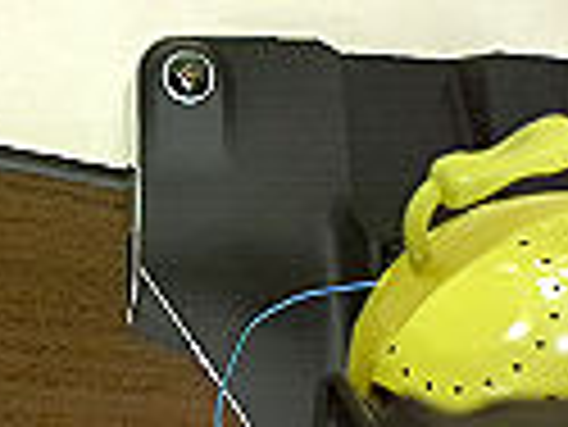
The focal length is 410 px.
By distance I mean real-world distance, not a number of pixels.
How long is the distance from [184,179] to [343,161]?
0.575ft

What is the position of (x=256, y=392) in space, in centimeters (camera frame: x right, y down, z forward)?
(-2.6, 17.1, 39.0)

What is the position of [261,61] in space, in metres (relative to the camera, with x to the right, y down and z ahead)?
(-0.026, -0.171, 0.463)

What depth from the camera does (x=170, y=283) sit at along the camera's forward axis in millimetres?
411

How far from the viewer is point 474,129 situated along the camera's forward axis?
540 millimetres

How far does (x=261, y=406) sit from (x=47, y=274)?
1.170 feet

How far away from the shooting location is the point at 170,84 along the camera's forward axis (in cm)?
43.3

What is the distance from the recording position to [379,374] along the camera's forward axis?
169 mm

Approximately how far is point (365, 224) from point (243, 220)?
135 mm

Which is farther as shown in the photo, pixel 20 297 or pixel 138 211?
pixel 20 297

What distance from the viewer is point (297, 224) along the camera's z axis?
1.447 ft

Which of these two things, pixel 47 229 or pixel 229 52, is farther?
pixel 47 229

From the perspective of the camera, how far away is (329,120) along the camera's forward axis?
469mm

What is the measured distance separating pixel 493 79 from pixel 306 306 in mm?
375

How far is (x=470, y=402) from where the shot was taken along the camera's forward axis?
17.2 cm

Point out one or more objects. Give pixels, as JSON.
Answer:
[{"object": "thin blue cable", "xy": [279, 302]}, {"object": "yellow-green bowl", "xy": [520, 306]}]

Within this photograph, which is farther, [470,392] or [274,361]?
[274,361]

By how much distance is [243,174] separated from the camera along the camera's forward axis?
0.442 m
